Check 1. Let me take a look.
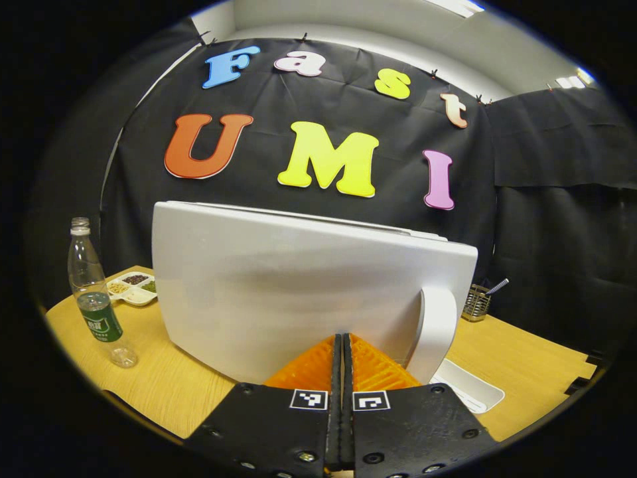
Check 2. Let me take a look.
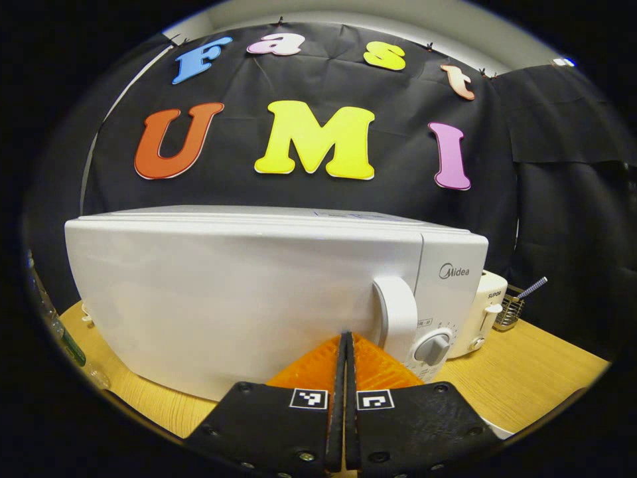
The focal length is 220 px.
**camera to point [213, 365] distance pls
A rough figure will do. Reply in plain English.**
The depth is 5 in.

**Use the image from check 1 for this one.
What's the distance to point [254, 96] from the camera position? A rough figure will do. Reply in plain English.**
About 24 in from the camera.

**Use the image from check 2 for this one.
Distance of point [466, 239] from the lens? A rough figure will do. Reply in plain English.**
5 in from the camera.

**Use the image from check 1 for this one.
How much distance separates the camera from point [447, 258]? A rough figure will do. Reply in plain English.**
Point [447, 258] sits about 5 in away.

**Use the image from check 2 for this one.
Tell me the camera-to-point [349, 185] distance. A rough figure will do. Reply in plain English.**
Point [349, 185] sits about 22 in away.

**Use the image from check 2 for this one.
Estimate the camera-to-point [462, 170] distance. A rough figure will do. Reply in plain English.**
Around 22 in.

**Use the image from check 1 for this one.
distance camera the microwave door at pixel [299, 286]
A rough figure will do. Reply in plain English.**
Depth: 6 in.

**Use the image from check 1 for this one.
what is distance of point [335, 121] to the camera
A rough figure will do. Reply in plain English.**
I'd say 26 in.

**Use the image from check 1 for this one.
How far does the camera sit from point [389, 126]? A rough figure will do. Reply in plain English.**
Its depth is about 28 in.

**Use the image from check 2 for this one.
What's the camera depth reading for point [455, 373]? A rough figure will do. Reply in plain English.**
8 in, roughly.

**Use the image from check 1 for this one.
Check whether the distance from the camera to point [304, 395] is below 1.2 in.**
nope

